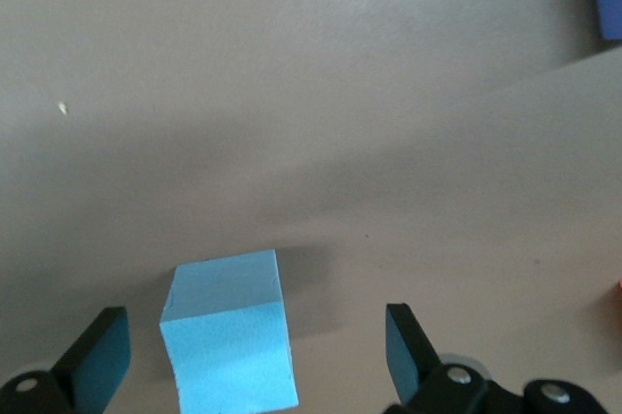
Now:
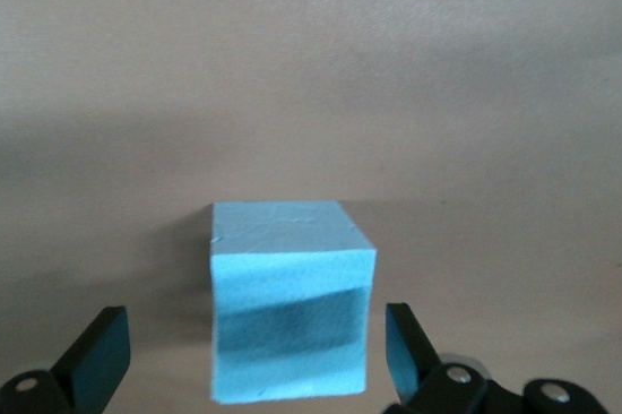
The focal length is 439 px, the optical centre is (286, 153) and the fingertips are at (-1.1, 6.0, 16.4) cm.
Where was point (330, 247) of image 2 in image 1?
[250, 303]
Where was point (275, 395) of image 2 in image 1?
out of view
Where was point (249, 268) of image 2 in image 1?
[188, 329]
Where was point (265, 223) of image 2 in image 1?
[208, 284]
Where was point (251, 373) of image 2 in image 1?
[208, 401]
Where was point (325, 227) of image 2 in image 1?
[253, 283]
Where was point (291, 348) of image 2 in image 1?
[232, 382]
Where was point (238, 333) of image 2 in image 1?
[192, 374]
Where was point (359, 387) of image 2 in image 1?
[293, 402]
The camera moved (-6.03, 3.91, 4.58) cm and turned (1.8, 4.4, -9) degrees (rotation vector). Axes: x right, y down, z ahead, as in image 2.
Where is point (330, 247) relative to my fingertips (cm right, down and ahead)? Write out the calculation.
Match in image 1: (250, 303)
Lens distortion: small
Without the rotation = (250, 303) rotated by (-1.8, -4.4, 9) degrees = (191, 310)
Shift in x = 191 - 330 = -139 px
Pixels from centre = 191 - 286 = -95 px
Depth = (focal length * move right - pixels from centre * move ahead) / shift = (439 * (-6.03) - (-95) * 4.58) / (-139) = (-2647.17 - (-435.1)) / (-139) = -2212.07 / (-139) = 15.9 cm
Right of the camera = (x - centre x) * depth / focal length = (330 - 286) * 15.9 / 439 = 1.6 cm
Down from the camera = (y - centre y) * depth / focal length = (247 - 153) * 15.9 / 439 = 3.4 cm
Offset = (right, down, depth) - fingertips = (1.6, 3.4, 15.9) - (-1.1, 6.0, 16.4) = (2.7, -2.6, -0.5) cm
If I closed now, would that point be between the fingertips? no
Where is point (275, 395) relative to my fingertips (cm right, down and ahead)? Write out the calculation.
Match in image 1: out of view, so can't triangulate
Estimated depth: about 15.4 cm
Right of the camera = (x - centre x) * depth / focal length = (275 - 286) * 15.4 / 439 = -0.4 cm
Down from the camera = (y - centre y) * depth / focal length = (395 - 153) * 15.4 / 439 = 8.5 cm
Offset = (right, down, depth) - fingertips = (-0.4, 8.5, 15.4) - (-1.1, 6.0, 16.4) = (0.7, 2.5, -1.0) cm
If I closed now, would that point be between the fingertips? no
